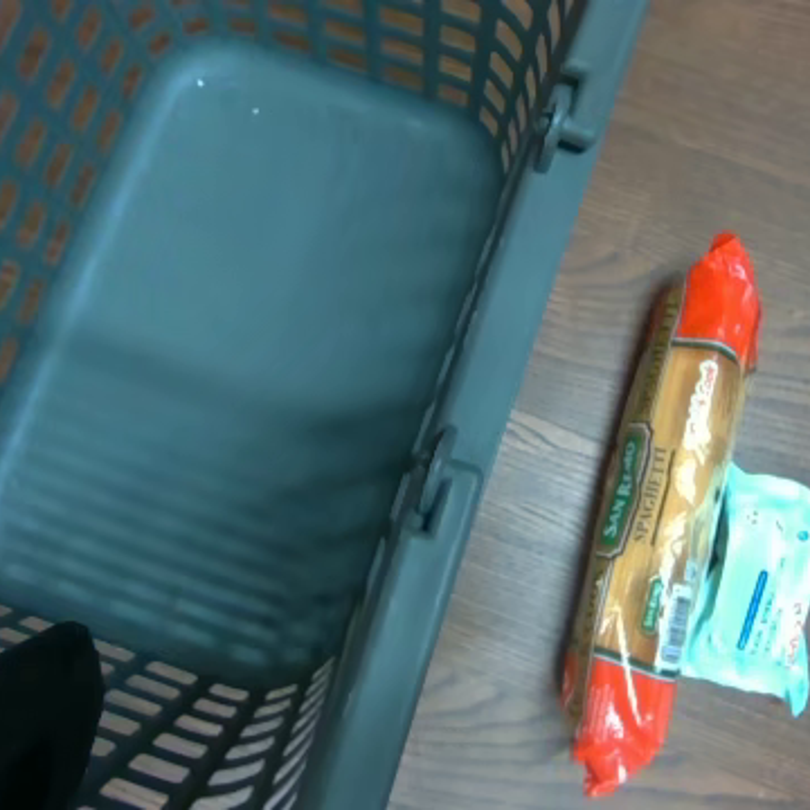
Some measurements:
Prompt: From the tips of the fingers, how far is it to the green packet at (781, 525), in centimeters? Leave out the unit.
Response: 37.6

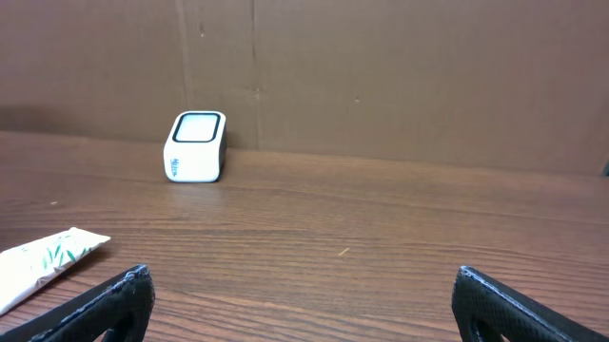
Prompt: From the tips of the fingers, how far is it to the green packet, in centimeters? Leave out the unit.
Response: 34.0

